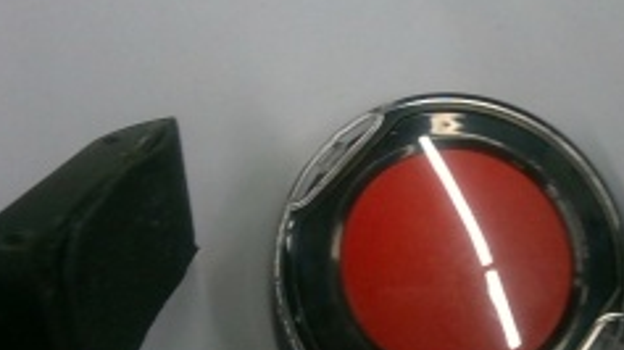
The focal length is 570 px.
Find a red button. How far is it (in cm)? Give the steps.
Position in the image: (456, 246)
Endpoints: (346, 235), (567, 293)
Size in the image = sqrt((567 - 346)^2 + (293 - 235)^2) = 228 px
Real size: about 3.9 cm
Depth = focal length * real size / size in the image = 570 * 3.9 / 228 = 9.8 cm
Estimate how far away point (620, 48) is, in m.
0.124
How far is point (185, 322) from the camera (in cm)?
9.9
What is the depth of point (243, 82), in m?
0.117
